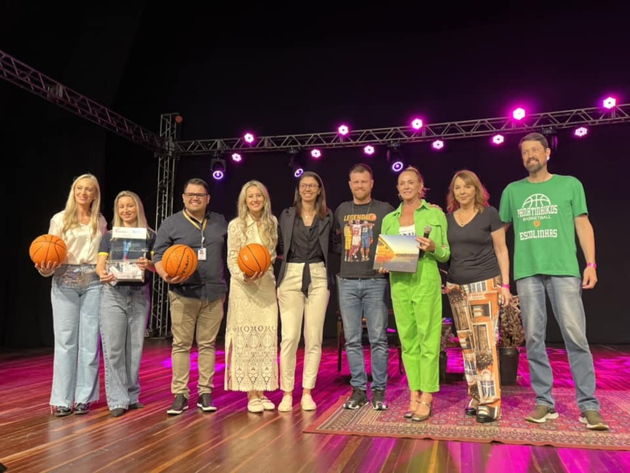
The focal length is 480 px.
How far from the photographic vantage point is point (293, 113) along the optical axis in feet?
28.2

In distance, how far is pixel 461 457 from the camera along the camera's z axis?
2309 millimetres

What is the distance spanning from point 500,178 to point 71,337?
664 cm

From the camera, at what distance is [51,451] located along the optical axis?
249 cm

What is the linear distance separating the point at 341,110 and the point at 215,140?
2.26 meters

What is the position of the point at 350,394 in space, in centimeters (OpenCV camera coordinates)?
(29, 129, 392)

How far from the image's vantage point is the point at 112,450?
2488 mm

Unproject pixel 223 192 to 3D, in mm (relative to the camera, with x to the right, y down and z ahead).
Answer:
(-1674, -806, 8773)

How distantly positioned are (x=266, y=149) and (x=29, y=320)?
4.66m

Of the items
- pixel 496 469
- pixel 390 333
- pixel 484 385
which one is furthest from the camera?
pixel 390 333

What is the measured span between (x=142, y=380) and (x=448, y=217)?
3.29m

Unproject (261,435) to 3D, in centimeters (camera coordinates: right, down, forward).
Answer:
(-31, 114, 273)

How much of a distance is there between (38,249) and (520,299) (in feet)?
10.3

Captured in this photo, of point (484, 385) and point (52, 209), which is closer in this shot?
point (484, 385)

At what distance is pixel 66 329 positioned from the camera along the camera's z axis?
330cm

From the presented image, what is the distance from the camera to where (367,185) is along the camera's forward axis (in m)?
3.42

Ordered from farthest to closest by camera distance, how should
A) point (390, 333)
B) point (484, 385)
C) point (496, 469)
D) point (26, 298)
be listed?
point (26, 298) > point (390, 333) > point (484, 385) > point (496, 469)

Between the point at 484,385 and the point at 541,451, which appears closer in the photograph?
the point at 541,451

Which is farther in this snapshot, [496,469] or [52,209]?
[52,209]

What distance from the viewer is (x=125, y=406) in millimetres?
3283

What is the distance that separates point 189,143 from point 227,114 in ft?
2.91

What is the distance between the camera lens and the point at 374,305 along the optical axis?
330 cm

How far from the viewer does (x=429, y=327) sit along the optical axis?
3.00 m
